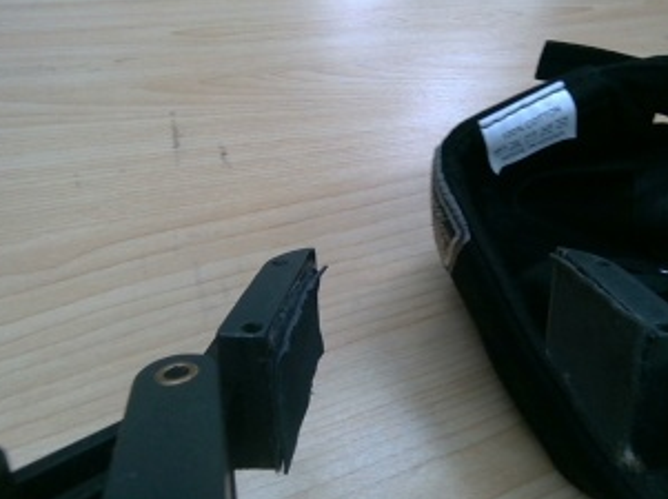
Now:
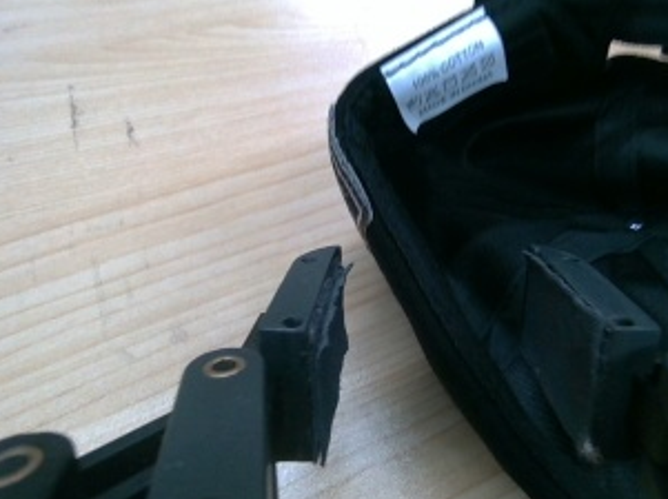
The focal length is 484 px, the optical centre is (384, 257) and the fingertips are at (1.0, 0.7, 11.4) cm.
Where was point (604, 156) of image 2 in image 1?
[642, 207]
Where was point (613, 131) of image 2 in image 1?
[650, 187]
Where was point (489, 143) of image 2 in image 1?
[540, 190]
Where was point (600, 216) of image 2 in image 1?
[634, 259]
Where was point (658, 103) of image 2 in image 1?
out of view
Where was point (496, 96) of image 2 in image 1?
[562, 151]
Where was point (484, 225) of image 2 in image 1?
[535, 260]
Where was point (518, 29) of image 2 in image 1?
[588, 99]
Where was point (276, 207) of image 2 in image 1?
[352, 229]
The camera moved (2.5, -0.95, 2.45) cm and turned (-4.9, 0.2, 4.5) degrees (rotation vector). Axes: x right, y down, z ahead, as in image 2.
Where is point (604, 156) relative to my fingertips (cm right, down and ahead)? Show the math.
Match in image 1: (642, 207)
Lens distortion: small
Without the rotation = (642, 207) rotated by (4.9, -0.2, -4.5) degrees = (637, 144)
Shift in x = 637 - 604 = 33 px
Pixels from centre = 637 - 384 = 253 px
Depth = (focal length * move right - pixels from centre * move ahead) / shift = (484 * 2.5 - 253 * 2.45) / 33 = (1210 - 619.85) / 33 = 590.15 / 33 = 17.9 cm
Right of the camera = (x - centre x) * depth / focal length = (604 - 384) * 17.9 / 484 = 8.1 cm
Down from the camera = (y - centre y) * depth / focal length = (156 - 257) * 17.9 / 484 = -3.7 cm
From the fingertips = (right, down, depth) - fingertips = (8.1, -3.7, 17.9) - (1.0, 0.7, 11.4) = (7.1, -4.4, 6.5) cm
Would closing now pinch that exact spot? no
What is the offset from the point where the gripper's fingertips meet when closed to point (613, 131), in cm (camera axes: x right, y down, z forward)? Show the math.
Match in image 1: (650, 187)
Lens distortion: small
Without the rotation = (650, 187) rotated by (4.9, -0.2, -4.5) degrees = (645, 123)
Shift in x = 645 - 613 = 32 px
Pixels from centre = 645 - 384 = 261 px
Depth = (focal length * move right - pixels from centre * move ahead) / shift = (484 * 2.5 - 261 * 2.45) / 32 = (1210 - 639.45) / 32 = 570.55 / 32 = 17.8 cm
Right of the camera = (x - centre x) * depth / focal length = (613 - 384) * 17.8 / 484 = 8.4 cm
Down from the camera = (y - centre y) * depth / focal length = (131 - 257) * 17.8 / 484 = -4.6 cm
From the fingertips = (right, down, depth) - fingertips = (8.4, -4.6, 17.8) - (1.0, 0.7, 11.4) = (7.4, -5.3, 6.4) cm
Would closing now pinch that exact spot? no
